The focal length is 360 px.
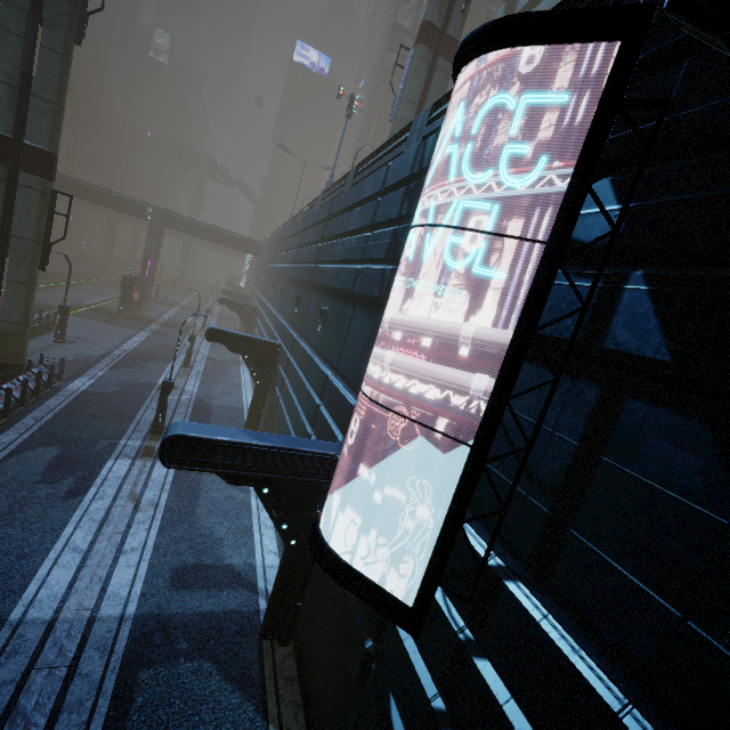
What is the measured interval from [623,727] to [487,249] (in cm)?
489

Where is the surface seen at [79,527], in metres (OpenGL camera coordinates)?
(-7.88, -4.48, -10.07)

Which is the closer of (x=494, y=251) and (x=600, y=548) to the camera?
(x=600, y=548)

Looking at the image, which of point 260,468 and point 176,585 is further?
point 176,585

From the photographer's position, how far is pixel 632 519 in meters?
2.98

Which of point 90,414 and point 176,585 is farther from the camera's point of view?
point 90,414

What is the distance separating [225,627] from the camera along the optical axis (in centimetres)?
855

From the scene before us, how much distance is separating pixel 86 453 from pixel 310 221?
555 inches

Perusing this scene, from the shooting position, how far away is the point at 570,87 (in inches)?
174

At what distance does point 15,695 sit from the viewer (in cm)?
630

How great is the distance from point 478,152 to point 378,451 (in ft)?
18.0

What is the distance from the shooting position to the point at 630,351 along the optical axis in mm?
3074

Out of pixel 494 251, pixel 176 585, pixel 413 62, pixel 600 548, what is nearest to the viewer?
pixel 600 548

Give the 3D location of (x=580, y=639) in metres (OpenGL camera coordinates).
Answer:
(1.83, -2.34, -3.11)

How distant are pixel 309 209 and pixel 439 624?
2372cm

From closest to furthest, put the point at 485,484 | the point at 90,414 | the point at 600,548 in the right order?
the point at 600,548 < the point at 485,484 < the point at 90,414

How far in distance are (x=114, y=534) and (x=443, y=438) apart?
1010 cm

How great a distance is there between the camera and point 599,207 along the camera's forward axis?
3438 millimetres

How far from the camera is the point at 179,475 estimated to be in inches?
543

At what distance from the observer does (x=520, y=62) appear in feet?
20.1

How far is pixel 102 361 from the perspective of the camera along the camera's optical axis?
2284cm

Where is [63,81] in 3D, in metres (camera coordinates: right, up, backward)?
(-11.82, 11.11, -14.30)

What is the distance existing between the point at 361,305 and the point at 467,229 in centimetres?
611
